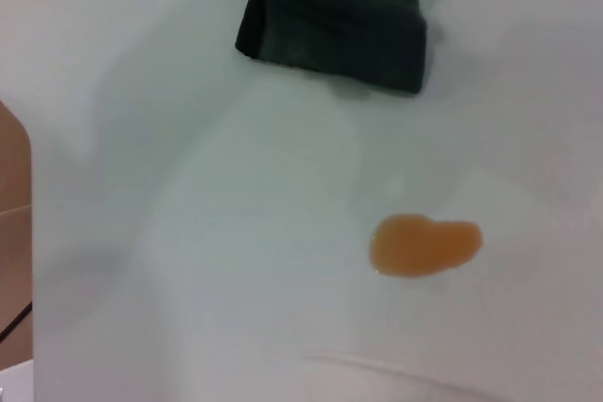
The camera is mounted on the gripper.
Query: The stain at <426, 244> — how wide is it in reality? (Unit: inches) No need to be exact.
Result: 1 inch.
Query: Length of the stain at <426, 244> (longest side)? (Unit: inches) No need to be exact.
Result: 2 inches.
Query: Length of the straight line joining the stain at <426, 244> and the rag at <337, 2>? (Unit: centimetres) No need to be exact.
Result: 14 centimetres.
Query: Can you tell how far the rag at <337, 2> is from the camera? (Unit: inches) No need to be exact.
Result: 13 inches.
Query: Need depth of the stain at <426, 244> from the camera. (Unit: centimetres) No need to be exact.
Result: 29 centimetres.
